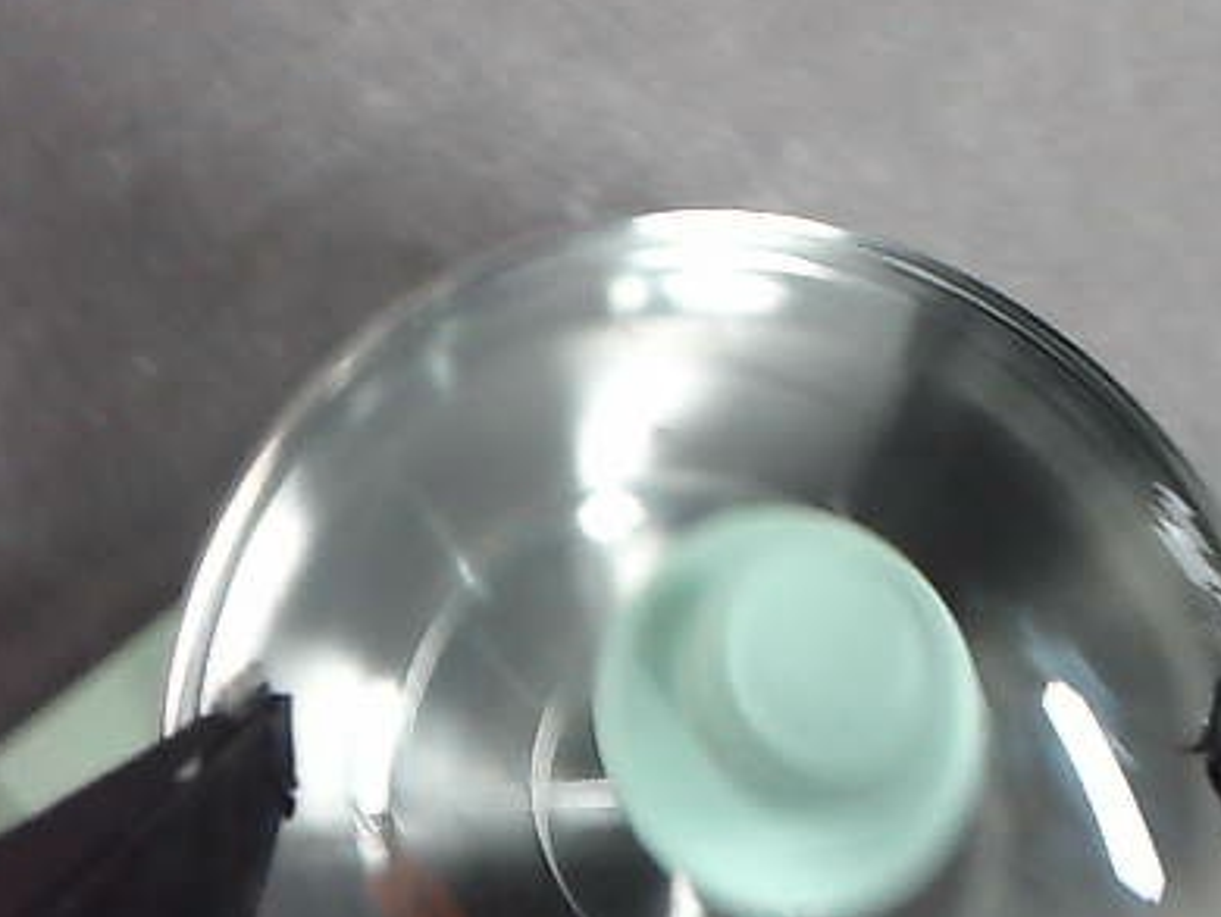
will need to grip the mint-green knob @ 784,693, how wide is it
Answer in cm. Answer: 4.9 centimetres
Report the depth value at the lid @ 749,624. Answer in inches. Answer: 6.4 inches
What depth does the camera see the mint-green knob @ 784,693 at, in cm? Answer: 16.2 centimetres
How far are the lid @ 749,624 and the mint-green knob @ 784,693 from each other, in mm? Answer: 9 millimetres
